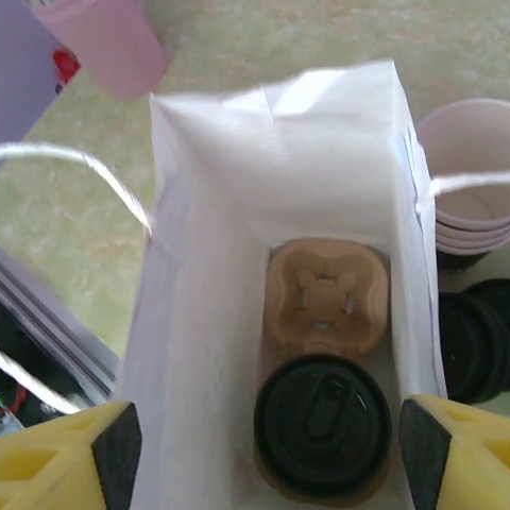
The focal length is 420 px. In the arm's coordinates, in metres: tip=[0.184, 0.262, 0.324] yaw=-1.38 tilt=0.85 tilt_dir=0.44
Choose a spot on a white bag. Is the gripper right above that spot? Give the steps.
White bag: at (206, 244)
Going straight down, the gripper lands at: (352, 419)
Gap right in the image ≈ -0.073 m
Gap up in the image ≈ 0.103 m
Image right, in the arm's axes = (cos(yaw), sin(yaw)) = (cos(-1.38), sin(-1.38)) = (0.190, -0.982)
Image up, in the arm's axes = (-sin(yaw), cos(yaw)) = (0.982, 0.190)
Move = gap right × image right + gap up × image up = -0.073 × (0.190, -0.982) + 0.103 × (0.982, 0.190) = (0.087, 0.091) m
New position = tip + move = (0.184, 0.262) + (0.087, 0.091) = (0.271, 0.353) m
Length of the move = √(0.087² + 0.091²) = 0.126 m
Lined up (within 0.02 m)? 0.126 ≥ 0.02, so no
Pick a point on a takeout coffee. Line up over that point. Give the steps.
Takeout coffee: at (323, 420)
Going straight down, the gripper lands at: (352, 419)
Gap right in the image ≈ -0.017 m
Gap up in the image ≈ 0.000 m
Image right, in the arm's axes = (cos(yaw), sin(yaw)) = (cos(-1.38), sin(-1.38)) = (0.190, -0.982)
Image up, in the arm's axes = (-sin(yaw), cos(yaw)) = (0.982, 0.190)
Move = gap right × image right + gap up × image up = -0.017 × (0.190, -0.982) + 0.000 × (0.982, 0.190) = (-0.003, 0.017) m
New position = tip + move = (0.184, 0.262) + (-0.003, 0.017) = (0.181, 0.279) m
Length of the move = √((-0.003)² + 0.017²) = 0.017 m
Lined up to begin with (within 0.02 m)? 0.017 < 0.02, so yes
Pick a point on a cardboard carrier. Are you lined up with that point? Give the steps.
Cardboard carrier: at (328, 298)
Going straight down, the gripper lands at: (352, 419)
Gap right in the image ≈ -0.023 m
Gap up in the image ≈ 0.111 m
Image right, in the arm's axes = (cos(yaw), sin(yaw)) = (cos(-1.38), sin(-1.38)) = (0.190, -0.982)
Image up, in the arm's axes = (-sin(yaw), cos(yaw)) = (0.982, 0.190)
Move = gap right × image right + gap up × image up = -0.023 × (0.190, -0.982) + 0.111 × (0.982, 0.190) = (0.105, 0.044) m
New position = tip + move = (0.184, 0.262) + (0.105, 0.044) = (0.289, 0.306) m
Length of the move = √(0.105² + 0.044²) = 0.114 m
Lined up (within 0.02 m)? 0.114 ≥ 0.02, so no
